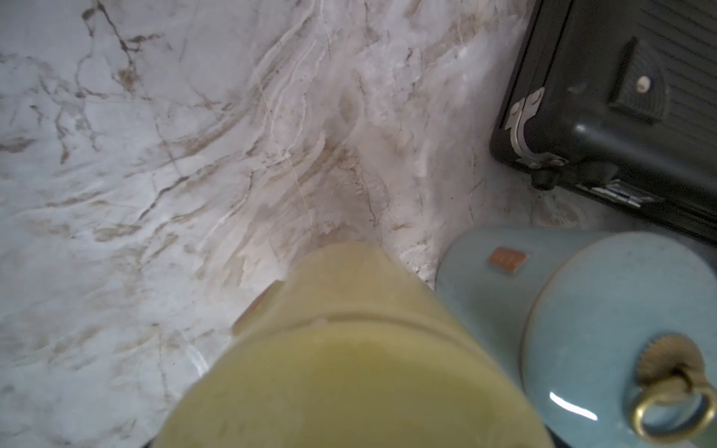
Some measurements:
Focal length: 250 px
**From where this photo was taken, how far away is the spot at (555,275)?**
About 9.1cm.

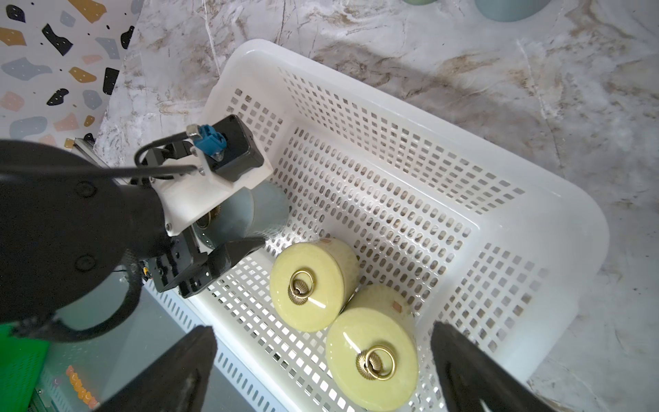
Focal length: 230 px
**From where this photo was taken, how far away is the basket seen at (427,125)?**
About 18.0cm.

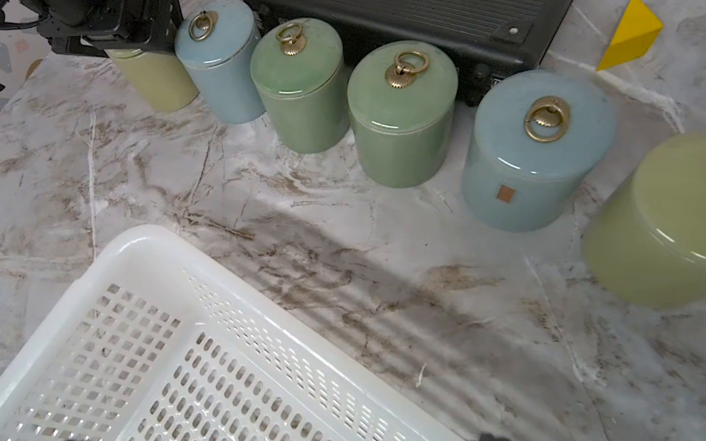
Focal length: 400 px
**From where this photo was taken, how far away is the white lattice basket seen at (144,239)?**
About 26.1cm.

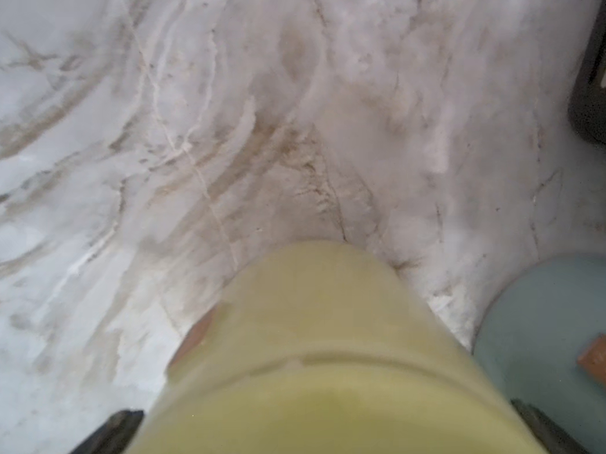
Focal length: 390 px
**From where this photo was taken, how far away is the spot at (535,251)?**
About 13.8cm.

